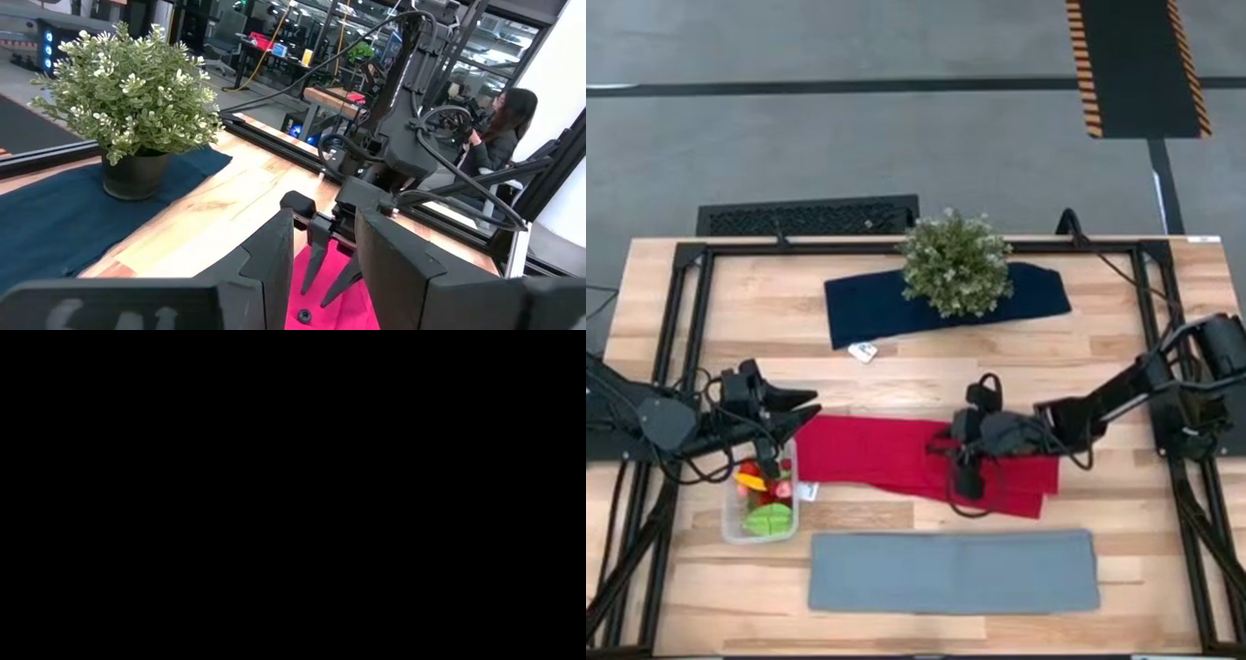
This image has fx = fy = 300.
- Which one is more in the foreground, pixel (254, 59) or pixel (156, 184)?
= pixel (156, 184)
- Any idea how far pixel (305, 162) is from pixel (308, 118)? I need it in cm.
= 133.9
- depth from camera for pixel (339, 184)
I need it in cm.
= 72.1
